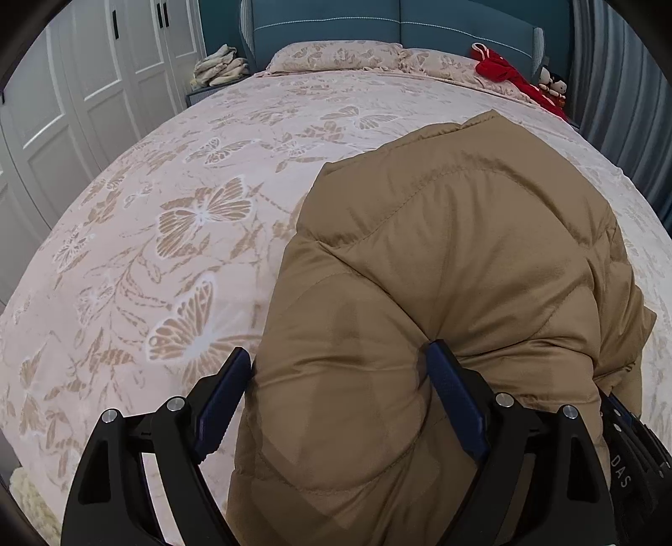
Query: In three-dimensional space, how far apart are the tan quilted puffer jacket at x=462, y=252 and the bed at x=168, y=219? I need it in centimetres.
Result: 30.8
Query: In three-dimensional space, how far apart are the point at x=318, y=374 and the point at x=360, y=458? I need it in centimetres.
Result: 3.9
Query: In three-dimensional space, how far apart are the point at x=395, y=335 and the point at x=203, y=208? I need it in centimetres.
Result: 26.4
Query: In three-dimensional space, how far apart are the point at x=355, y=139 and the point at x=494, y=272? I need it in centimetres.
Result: 34.2
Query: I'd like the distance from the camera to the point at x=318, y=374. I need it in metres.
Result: 0.099
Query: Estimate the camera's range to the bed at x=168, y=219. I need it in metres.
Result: 0.259
